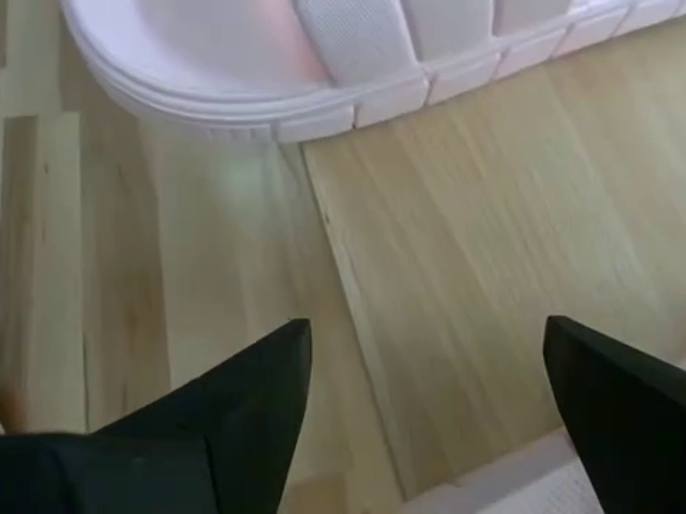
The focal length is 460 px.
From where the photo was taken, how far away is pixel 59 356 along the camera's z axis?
26.5 centimetres

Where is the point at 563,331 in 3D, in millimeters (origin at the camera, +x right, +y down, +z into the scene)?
(46, 16, 93)

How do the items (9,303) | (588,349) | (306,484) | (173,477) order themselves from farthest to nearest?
(9,303), (306,484), (588,349), (173,477)

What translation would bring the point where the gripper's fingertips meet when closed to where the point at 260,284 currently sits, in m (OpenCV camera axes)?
(-0.070, -0.002, 0.172)

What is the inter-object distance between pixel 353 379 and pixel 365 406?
0.016 meters

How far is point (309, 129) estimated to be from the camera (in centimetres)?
14.3

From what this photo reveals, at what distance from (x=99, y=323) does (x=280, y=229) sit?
0.113 meters

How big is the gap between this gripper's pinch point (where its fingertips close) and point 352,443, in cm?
16.5

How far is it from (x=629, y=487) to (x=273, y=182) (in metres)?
0.262

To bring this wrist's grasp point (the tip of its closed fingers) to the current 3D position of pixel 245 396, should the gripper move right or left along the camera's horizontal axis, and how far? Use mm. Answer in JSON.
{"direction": "left", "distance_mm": 37}

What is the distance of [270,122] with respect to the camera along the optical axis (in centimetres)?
14.0

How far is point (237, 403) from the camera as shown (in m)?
0.069

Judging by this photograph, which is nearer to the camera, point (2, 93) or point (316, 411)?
point (316, 411)

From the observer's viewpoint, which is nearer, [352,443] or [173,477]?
[173,477]

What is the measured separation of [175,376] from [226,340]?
0.032 metres

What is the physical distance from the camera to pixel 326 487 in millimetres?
243

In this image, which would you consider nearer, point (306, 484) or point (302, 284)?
point (306, 484)

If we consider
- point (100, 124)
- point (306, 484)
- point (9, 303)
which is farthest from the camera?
point (100, 124)

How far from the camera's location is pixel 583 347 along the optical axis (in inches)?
3.30

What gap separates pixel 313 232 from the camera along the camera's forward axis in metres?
0.291

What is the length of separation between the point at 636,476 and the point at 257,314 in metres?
0.225

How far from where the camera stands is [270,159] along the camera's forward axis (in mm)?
307

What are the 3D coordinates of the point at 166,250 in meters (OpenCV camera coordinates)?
(-0.104, -0.004, 0.286)

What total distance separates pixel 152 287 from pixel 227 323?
49 mm

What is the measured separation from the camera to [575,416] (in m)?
0.087

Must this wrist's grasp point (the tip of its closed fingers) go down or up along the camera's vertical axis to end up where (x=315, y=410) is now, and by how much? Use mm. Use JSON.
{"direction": "down", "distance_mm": 65}

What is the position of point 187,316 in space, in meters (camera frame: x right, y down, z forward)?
(-0.087, 0.034, 0.273)
